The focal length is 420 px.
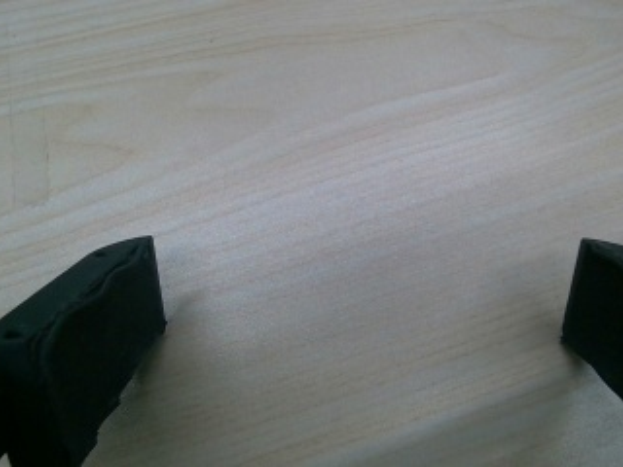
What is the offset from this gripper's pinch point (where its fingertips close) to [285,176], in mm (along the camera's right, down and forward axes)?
(-20, -23, 2)

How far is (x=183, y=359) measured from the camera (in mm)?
95

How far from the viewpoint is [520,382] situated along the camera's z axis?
0.089 meters

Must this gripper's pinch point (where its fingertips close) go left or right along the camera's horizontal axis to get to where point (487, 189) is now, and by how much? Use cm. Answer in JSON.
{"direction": "right", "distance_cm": 3.4}

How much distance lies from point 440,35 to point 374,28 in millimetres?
22

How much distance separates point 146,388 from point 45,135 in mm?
83

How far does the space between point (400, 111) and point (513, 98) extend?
35mm

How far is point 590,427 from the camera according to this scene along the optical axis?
85 mm

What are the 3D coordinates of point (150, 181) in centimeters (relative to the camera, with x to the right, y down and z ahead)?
(-4.4, -1.4, 11.7)

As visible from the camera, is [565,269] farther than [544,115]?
No

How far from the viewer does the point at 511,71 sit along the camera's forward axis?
13.0 centimetres

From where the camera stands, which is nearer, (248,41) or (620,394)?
(620,394)

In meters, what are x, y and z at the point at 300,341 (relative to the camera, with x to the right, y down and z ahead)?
(-0.002, 0.024, 0.095)

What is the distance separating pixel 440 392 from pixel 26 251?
0.106m

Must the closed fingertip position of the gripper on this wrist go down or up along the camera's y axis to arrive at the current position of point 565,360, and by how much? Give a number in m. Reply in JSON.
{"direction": "down", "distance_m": 0.021}

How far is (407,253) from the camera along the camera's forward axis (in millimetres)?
104

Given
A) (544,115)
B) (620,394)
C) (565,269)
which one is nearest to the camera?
(620,394)

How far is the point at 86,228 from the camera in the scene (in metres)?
0.111

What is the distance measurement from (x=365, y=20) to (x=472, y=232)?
0.085m

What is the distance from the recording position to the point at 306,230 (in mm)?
108

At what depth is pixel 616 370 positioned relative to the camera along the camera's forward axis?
0.071 m

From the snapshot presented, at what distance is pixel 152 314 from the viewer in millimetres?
83

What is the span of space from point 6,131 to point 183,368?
92 mm

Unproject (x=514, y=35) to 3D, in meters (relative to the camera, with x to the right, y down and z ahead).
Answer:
(0.068, -0.066, 0.138)

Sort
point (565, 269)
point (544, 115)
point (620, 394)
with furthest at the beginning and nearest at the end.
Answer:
point (544, 115) → point (565, 269) → point (620, 394)

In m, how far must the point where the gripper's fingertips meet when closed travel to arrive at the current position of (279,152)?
0.038
